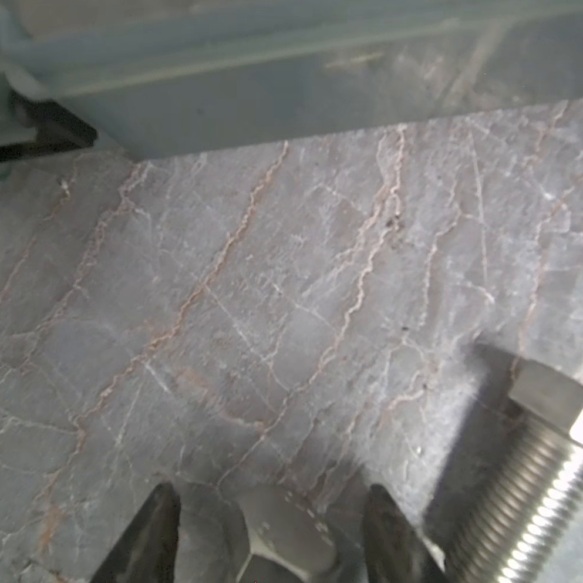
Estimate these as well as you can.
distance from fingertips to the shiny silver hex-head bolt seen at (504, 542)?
approx. 2.0in
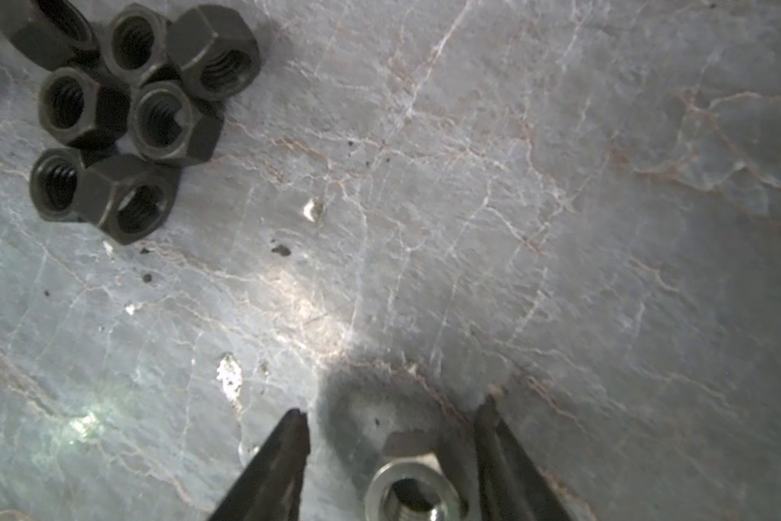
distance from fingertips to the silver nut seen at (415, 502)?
approx. 0.8in
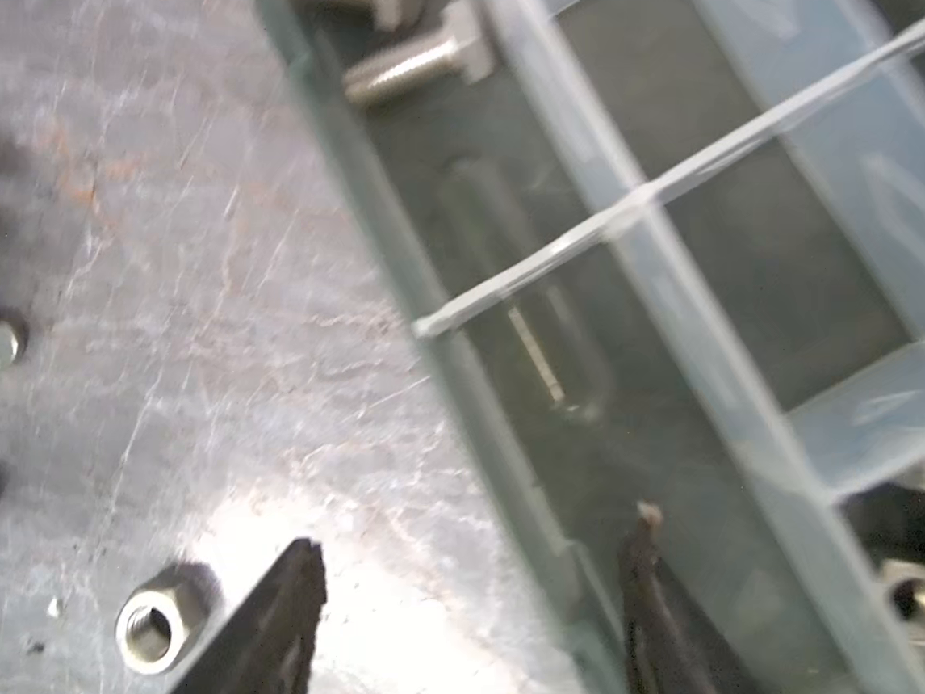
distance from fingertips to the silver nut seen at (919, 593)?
approx. 5.9in
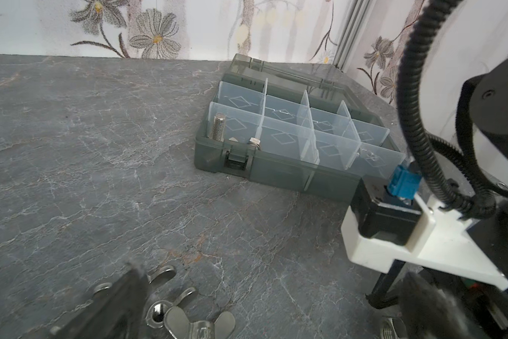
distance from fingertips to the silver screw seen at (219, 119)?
approx. 9.5in
